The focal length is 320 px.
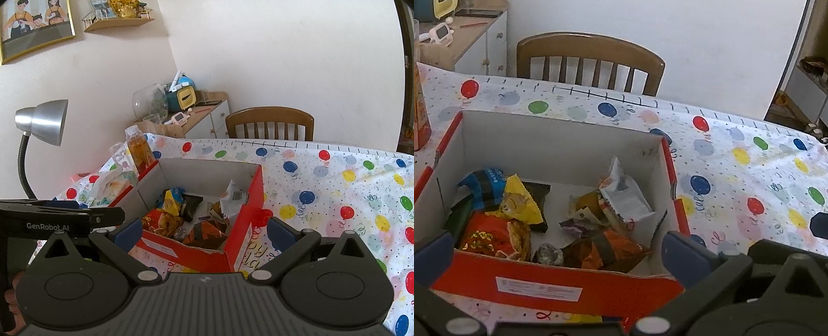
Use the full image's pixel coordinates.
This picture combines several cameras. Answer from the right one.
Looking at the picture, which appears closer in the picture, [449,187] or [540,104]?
[449,187]

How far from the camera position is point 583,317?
31.8cm

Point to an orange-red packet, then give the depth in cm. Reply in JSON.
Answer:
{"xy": [492, 236], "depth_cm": 30.2}

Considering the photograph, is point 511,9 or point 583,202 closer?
point 583,202

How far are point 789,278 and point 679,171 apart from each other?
0.466m

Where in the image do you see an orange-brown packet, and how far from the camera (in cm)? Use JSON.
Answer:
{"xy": [601, 249], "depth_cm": 31.8}

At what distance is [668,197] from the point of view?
1.185 ft

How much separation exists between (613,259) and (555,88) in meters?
0.453

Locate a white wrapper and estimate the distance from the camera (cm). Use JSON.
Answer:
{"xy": [624, 197], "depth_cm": 40.9}

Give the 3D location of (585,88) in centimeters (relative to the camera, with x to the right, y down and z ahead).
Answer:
(-7.6, -17.1, 68.3)

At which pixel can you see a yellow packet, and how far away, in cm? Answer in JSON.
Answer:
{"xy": [523, 203], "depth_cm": 33.8}

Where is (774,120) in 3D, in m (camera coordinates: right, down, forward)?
(1.332, -0.385, 2.527)

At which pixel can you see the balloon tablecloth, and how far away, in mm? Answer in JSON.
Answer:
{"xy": [760, 175], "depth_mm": 592}

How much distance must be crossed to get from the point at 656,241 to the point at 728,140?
0.374m

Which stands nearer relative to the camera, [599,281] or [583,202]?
[599,281]

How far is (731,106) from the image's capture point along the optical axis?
1460mm

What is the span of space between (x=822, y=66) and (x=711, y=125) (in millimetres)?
2558

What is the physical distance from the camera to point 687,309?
0.070 metres

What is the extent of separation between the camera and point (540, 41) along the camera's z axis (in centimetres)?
85.5

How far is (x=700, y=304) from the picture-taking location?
0.072 meters

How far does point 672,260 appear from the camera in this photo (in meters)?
0.123

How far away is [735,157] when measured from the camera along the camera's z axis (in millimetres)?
617

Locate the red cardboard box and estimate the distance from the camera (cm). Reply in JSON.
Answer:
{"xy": [549, 285], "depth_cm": 26.9}
